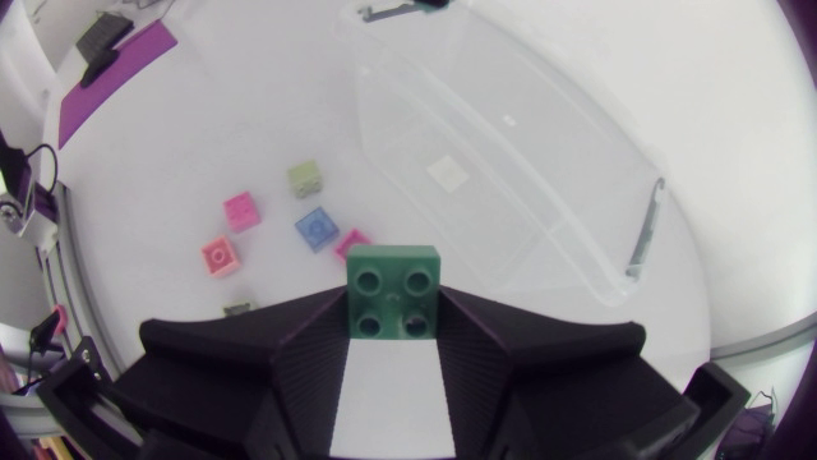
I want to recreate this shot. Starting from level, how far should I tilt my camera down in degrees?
67
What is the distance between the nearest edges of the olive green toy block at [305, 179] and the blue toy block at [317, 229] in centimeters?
2.5
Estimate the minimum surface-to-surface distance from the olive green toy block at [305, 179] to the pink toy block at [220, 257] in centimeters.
8.2
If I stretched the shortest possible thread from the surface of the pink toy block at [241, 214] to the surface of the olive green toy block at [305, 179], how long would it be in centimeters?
4.2
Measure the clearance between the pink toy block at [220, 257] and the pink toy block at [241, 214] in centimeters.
1.2
